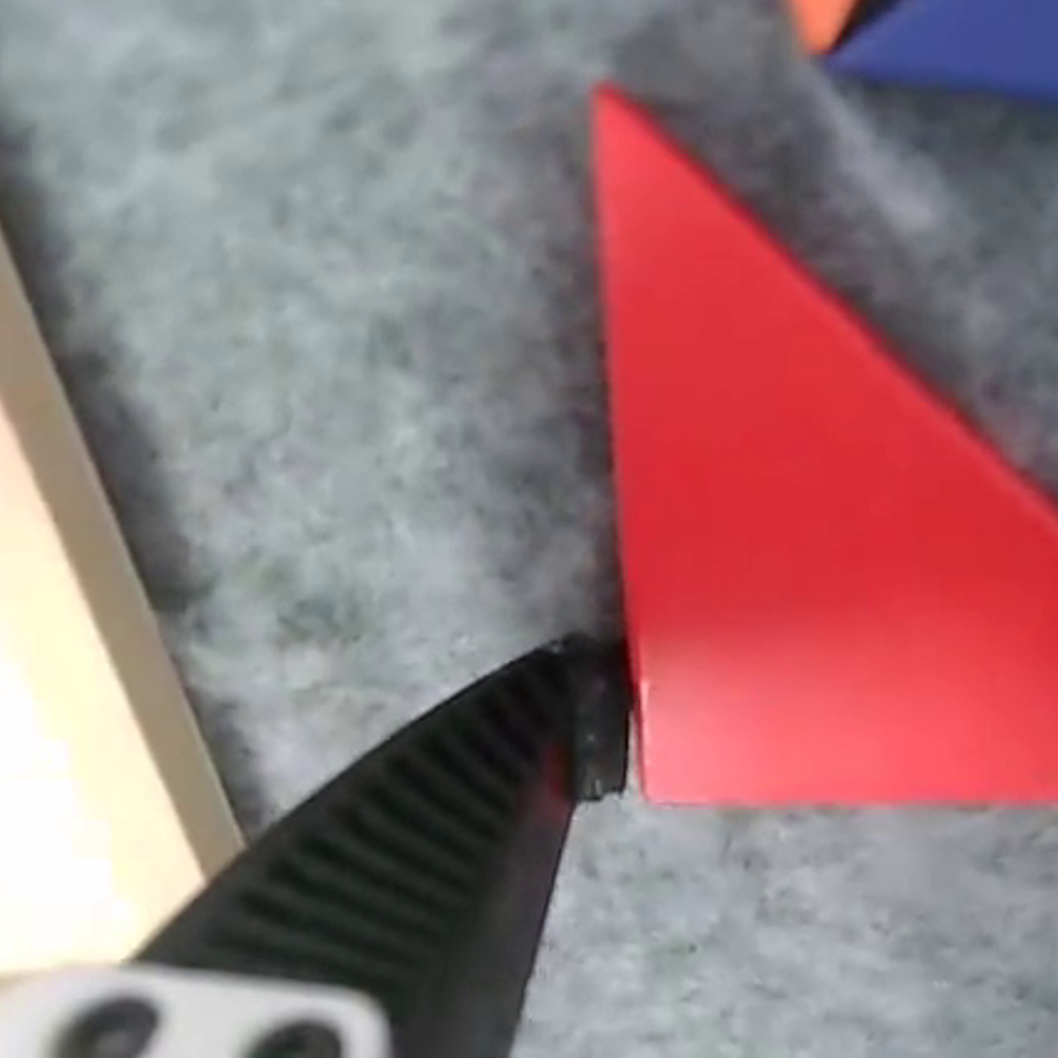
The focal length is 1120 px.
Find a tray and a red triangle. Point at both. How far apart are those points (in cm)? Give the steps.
Tray: pixel (48, 490), depth ≈ 10.3 cm
Red triangle: pixel (843, 540), depth ≈ 10.4 cm
Difference in the image plane ≈ 7.3 cm
Depth difference = 10.4 - 10.3 = 0.1 cm
Distance = sqrt(difference in the image plane^2 + depth difference^2) = sqrt(7.3^2 + 0.1^2) = 7.3 cm
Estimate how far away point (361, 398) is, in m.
0.106
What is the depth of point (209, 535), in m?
0.113
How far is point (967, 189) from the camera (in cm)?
9.5
